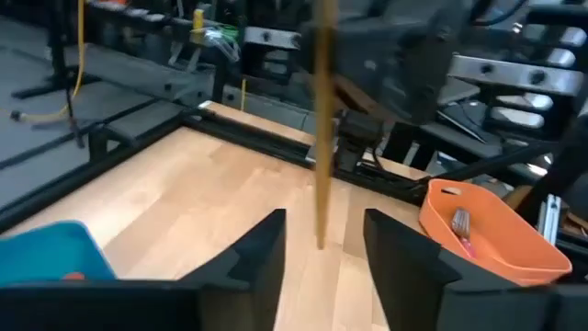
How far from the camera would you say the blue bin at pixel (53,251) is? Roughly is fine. around 29 cm
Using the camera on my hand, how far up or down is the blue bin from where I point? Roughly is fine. 12 cm down
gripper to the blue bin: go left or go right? left
